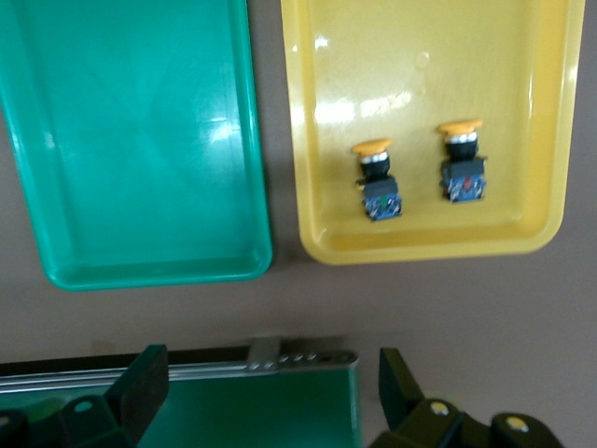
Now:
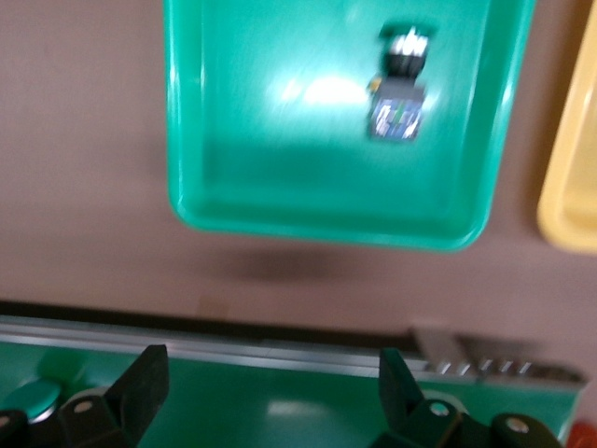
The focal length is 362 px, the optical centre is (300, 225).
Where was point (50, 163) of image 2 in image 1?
out of view
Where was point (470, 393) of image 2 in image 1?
[276, 381]
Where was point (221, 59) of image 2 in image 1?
[67, 168]
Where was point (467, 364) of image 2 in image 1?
[273, 360]
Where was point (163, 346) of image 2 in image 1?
on the gripper
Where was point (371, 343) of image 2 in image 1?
[227, 356]
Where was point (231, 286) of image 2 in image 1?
[112, 328]
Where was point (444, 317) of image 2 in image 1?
[275, 327]
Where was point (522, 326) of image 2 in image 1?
[335, 324]
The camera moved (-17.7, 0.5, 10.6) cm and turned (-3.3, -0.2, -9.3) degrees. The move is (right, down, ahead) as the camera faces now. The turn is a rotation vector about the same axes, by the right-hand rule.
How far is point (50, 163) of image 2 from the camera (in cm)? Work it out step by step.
Same point in image 1: out of view, so can't triangulate
Depth: about 31.4 cm
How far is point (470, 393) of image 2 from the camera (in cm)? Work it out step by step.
Same point in image 1: (276, 381)
Lens distortion: small
With the camera's turn undone = (276, 381) rotated by (3.3, 0.2, 9.3) degrees = (255, 351)
Shift in x = 255 - 470 = -215 px
Pixels from centre = 255 - 300 = -45 px
Depth = (focal length * move right - pixels from centre * move ahead) / shift = (362 * (-17.7) - (-45) * 10.6) / (-215) = (-6407.4 - (-477)) / (-215) = -5930.4 / (-215) = 27.6 cm
